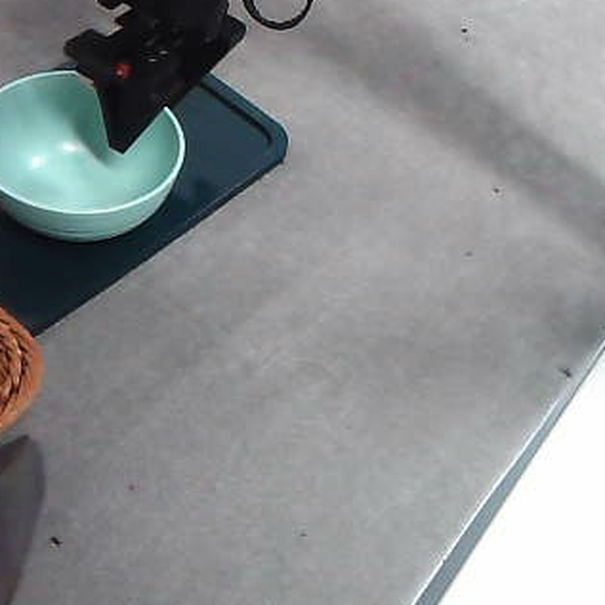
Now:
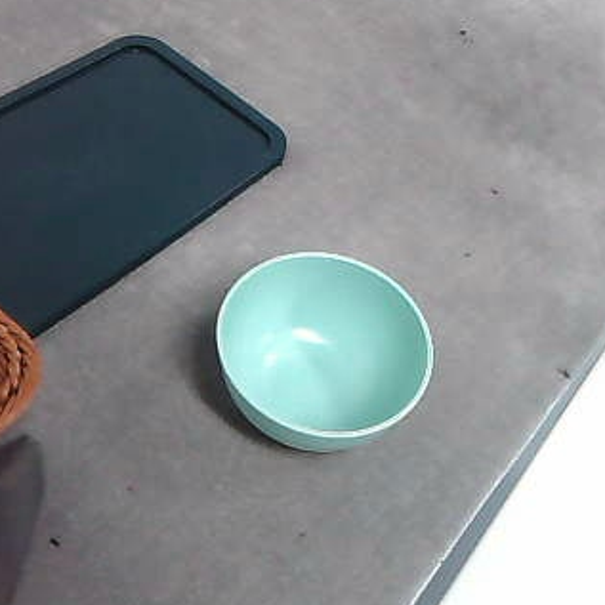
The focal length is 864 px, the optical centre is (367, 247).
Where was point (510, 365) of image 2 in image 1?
[511, 364]
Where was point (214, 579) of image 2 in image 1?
[215, 578]
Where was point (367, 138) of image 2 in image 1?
[368, 136]
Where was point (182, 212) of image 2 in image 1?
[183, 210]
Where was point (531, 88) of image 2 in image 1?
[533, 87]
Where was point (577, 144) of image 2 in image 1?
[578, 142]
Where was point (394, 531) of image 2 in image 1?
[394, 530]
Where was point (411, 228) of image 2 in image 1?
[412, 226]
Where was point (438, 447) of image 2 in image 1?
[438, 446]
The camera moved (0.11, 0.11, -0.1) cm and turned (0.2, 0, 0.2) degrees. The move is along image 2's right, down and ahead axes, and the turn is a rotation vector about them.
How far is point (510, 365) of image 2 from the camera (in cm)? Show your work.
Match in image 1: (511, 364)
Lens distortion: small
Corrected for the turn = (511, 364) rotated by (-0.2, 0, -0.2) degrees = (511, 367)
Shift in y = 367 - 365 = 2 px, too small to triangulate
Estimated depth ≈ 56.2 cm
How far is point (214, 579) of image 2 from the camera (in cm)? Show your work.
Match in image 1: (215, 578)
Lens distortion: small
Corrected for the turn = (215, 578) rotated by (-0.2, 0, -0.2) degrees = (216, 582)
Shift in y = 582 - 579 = 3 px, too small to triangulate
Estimated depth ≈ 43.3 cm
